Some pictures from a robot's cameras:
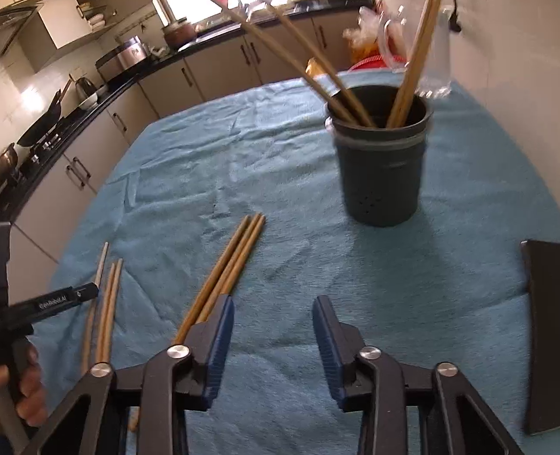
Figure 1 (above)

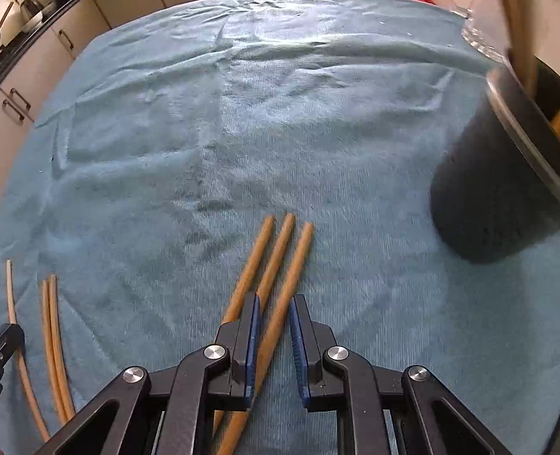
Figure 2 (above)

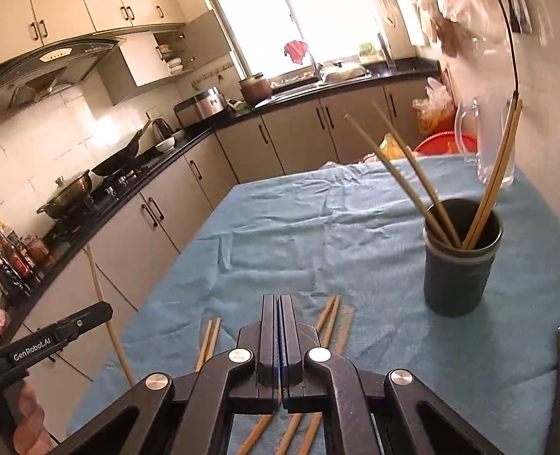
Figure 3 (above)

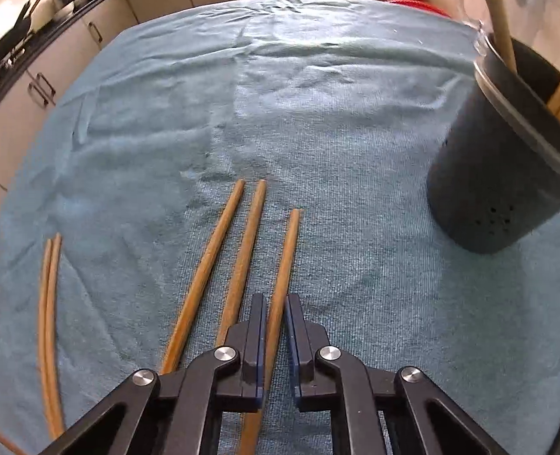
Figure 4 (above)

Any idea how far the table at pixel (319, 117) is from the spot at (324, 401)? ~16.9 cm
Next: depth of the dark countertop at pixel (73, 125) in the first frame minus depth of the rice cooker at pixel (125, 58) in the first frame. Depth difference is -21.1 cm.
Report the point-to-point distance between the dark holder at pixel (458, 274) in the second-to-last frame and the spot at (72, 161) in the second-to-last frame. Just about 176.3 cm.
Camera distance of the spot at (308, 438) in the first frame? Close to 13.1 cm.
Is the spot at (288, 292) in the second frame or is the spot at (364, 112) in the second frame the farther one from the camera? I think the spot at (364, 112) in the second frame.
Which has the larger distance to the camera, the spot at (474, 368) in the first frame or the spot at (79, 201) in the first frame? Farther: the spot at (79, 201) in the first frame
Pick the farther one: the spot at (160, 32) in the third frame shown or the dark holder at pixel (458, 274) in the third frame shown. The farther one is the spot at (160, 32) in the third frame shown.
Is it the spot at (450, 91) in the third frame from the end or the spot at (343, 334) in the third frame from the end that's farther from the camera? I'd go with the spot at (450, 91) in the third frame from the end.
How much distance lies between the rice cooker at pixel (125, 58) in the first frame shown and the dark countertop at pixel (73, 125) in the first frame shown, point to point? My estimate is 56.4 cm.
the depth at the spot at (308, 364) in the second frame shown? Roughly 7.6 cm from the viewpoint.
